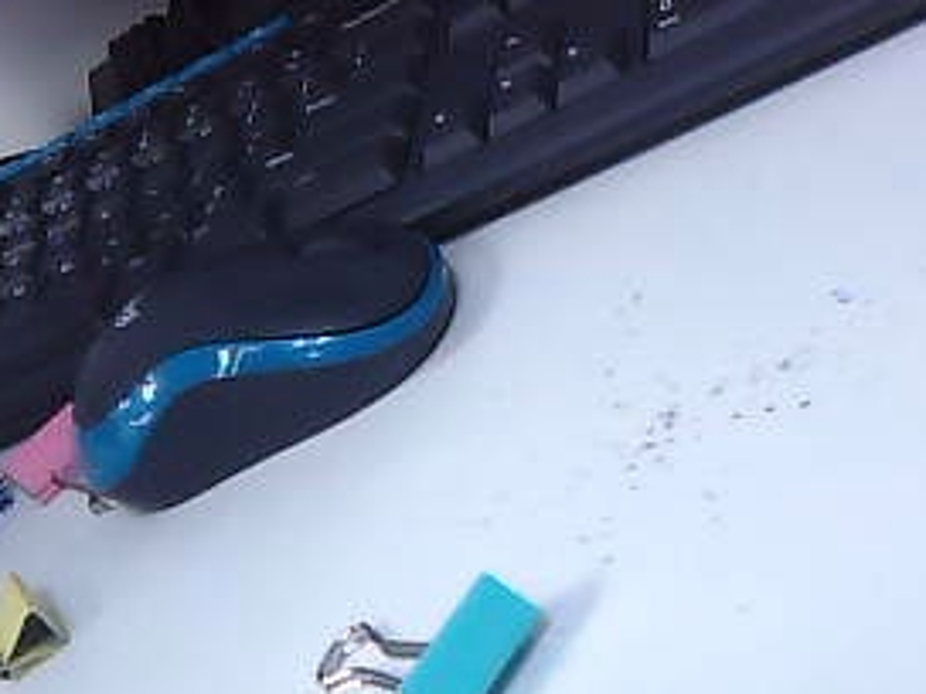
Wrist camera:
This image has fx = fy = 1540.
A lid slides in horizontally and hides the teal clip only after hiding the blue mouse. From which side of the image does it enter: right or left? left
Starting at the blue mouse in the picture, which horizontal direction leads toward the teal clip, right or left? right
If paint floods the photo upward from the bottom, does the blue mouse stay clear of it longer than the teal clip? yes
